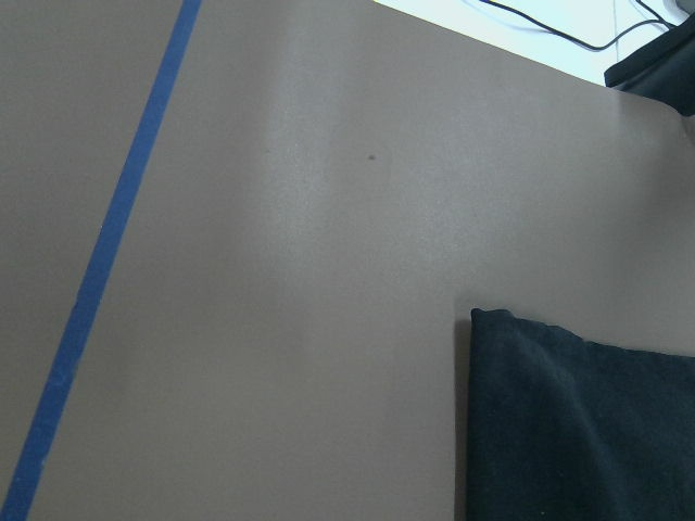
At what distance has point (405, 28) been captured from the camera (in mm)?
335

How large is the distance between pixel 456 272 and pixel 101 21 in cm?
24.0

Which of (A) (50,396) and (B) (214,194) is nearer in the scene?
(A) (50,396)

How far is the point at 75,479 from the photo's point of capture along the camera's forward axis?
20.6 cm

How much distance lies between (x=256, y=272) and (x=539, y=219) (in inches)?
7.14

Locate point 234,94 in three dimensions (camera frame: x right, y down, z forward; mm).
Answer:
(-64, -94, 282)

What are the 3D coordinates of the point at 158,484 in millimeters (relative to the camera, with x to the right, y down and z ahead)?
(-81, 94, 214)

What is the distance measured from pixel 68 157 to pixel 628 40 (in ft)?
1.959

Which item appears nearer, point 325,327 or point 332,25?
point 325,327

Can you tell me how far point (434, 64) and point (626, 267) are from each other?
0.597 ft

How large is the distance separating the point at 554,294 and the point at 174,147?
0.765 ft

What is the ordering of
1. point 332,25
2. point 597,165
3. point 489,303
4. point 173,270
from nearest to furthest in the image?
point 173,270 → point 489,303 → point 332,25 → point 597,165

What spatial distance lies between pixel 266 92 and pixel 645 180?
0.269 m

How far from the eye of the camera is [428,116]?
318mm

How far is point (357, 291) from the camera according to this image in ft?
0.879

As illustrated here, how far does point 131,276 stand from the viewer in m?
0.237

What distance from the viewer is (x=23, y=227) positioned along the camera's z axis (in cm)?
23.0

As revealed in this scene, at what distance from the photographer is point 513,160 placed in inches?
12.90

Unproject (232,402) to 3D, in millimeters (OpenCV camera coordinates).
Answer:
(-53, 64, 233)

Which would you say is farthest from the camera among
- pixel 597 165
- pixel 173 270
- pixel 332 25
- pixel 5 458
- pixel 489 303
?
pixel 597 165

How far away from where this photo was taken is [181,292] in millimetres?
241

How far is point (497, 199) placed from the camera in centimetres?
31.4

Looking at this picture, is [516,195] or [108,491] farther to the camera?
[516,195]
